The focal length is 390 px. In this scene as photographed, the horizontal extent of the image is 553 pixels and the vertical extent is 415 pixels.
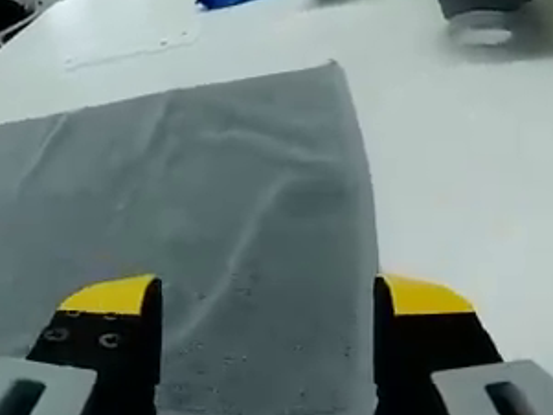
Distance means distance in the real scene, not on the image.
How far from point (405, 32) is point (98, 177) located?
0.37m

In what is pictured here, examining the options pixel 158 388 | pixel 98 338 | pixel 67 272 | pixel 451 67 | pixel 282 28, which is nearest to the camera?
pixel 98 338

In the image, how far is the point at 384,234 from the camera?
247 millimetres

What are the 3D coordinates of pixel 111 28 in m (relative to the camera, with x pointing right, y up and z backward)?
(-0.326, 0.337, -0.651)

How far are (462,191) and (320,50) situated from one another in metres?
0.25

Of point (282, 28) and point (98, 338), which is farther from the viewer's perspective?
point (282, 28)

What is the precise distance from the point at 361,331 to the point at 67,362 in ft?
0.56

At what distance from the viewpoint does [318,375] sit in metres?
0.20

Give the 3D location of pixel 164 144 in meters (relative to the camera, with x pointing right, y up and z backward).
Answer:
(-0.108, 0.059, -0.361)

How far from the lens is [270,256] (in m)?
0.26

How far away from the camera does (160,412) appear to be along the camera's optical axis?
198mm

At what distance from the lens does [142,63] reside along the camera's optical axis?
0.50 m

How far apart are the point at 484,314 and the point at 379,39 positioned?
0.33 metres

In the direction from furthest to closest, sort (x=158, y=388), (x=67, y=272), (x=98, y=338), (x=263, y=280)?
(x=67, y=272) > (x=263, y=280) > (x=158, y=388) > (x=98, y=338)

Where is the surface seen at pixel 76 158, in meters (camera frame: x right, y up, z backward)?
(-0.215, 0.044, -0.379)

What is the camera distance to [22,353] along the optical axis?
0.23m

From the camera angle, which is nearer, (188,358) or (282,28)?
(188,358)

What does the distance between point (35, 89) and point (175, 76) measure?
29.9 cm

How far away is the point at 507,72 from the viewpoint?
0.31m

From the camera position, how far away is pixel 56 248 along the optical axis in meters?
0.30

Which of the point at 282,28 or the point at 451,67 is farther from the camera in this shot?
the point at 282,28

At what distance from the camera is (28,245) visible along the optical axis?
1.002 ft

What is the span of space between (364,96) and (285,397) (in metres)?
0.26
